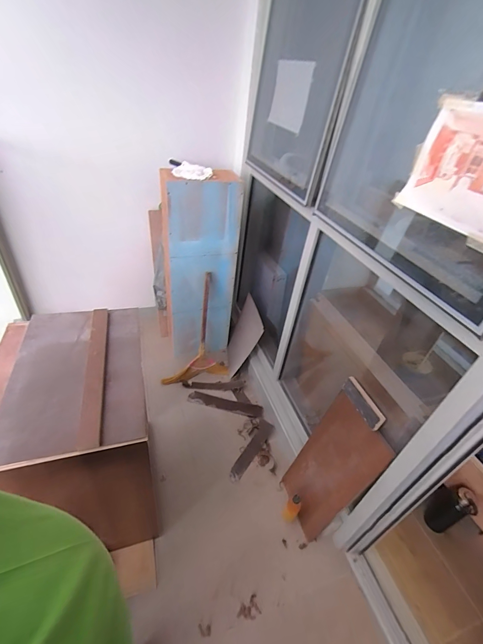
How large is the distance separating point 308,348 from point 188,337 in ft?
2.416

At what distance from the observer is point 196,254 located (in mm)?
1577

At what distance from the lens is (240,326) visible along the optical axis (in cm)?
194.4

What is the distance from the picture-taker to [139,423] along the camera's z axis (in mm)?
814

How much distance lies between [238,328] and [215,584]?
1.242 m

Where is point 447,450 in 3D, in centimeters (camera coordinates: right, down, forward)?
(50.7, 31.7, 76.5)

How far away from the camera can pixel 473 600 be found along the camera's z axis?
3.532 feet

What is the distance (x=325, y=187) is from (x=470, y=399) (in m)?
0.725

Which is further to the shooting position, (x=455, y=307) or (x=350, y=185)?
(x=350, y=185)

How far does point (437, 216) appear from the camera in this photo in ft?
2.122

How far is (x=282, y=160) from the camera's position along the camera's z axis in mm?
1324

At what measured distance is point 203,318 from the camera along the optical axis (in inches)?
71.94

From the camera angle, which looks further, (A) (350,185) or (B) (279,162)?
(B) (279,162)

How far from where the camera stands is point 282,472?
1.405 meters

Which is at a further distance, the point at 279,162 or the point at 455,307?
the point at 279,162

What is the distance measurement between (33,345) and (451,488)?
1.623 m

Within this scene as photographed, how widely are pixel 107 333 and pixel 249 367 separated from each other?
0.915 metres

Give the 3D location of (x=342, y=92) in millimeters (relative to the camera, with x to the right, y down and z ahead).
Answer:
(303, -693, 935)

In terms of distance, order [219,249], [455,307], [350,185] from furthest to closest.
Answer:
[219,249] → [350,185] → [455,307]

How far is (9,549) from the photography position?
256mm

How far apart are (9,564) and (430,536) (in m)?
1.512

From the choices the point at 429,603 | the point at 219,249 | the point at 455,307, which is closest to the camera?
the point at 455,307

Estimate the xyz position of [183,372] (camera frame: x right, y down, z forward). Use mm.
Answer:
(-337, 292, 1786)
